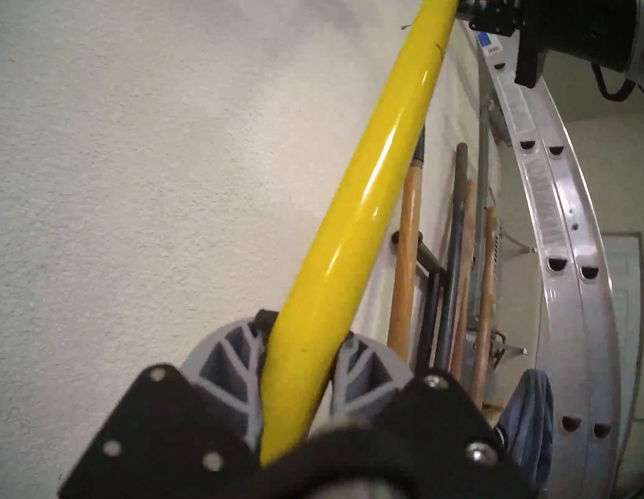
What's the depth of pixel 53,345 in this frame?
Looks like 19.8 cm.
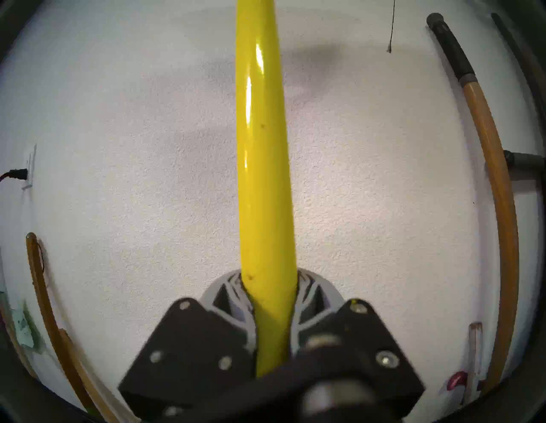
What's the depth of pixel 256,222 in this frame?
Looks like 8.8 cm.
